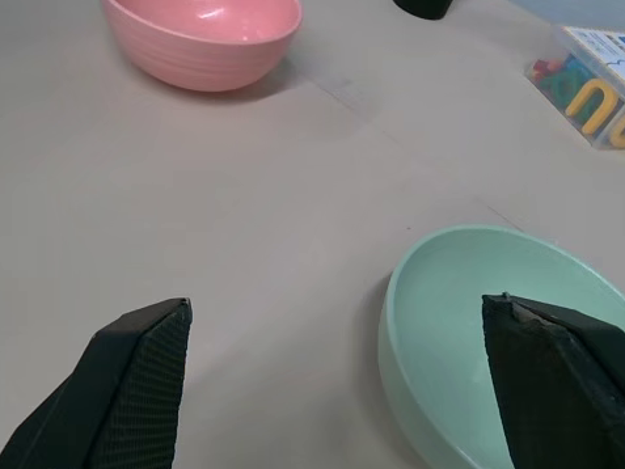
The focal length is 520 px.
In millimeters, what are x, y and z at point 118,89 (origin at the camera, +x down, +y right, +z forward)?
(-91, -122, 323)

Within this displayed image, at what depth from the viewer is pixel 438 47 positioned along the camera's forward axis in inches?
20.31

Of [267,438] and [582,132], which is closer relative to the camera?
[267,438]

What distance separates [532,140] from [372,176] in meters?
0.179

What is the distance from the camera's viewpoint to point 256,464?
189 millimetres

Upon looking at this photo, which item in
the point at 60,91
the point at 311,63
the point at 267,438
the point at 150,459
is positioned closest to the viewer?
the point at 150,459

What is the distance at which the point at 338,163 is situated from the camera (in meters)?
0.342

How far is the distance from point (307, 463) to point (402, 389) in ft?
0.155

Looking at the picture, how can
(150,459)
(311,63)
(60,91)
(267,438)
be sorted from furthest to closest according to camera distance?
(311,63) → (60,91) → (267,438) → (150,459)

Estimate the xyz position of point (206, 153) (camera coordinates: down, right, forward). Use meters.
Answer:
(-0.048, -0.063, 0.307)

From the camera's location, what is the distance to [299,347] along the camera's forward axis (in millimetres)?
232

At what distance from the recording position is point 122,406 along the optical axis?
2.54 inches

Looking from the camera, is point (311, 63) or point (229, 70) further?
point (311, 63)

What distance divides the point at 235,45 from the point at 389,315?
7.11 inches

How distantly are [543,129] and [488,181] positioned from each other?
0.401ft

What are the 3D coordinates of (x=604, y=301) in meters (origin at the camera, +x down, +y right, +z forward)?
(0.033, 0.141, 0.253)

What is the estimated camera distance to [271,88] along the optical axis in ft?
1.241

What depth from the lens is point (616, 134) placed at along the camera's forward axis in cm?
45.3

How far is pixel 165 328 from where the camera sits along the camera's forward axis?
0.084m

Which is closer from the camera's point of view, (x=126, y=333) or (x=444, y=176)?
(x=126, y=333)

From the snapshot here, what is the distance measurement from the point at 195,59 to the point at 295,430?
0.213m

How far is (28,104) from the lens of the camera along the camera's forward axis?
29.3cm

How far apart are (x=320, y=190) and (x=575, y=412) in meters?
0.255
